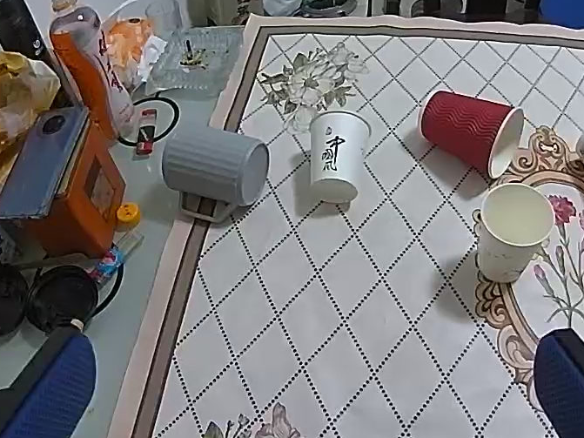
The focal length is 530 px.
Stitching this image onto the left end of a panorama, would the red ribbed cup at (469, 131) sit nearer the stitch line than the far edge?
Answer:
Yes.
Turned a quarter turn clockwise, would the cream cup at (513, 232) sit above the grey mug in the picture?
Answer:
No.
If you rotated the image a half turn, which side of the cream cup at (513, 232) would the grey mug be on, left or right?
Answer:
Right.
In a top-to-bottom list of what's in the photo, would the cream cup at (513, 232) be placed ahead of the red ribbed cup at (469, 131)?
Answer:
No.
